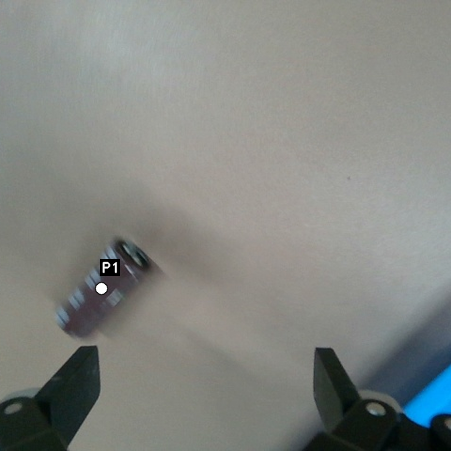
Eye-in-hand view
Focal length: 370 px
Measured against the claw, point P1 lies left.
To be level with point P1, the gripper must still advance 5.6 cm.
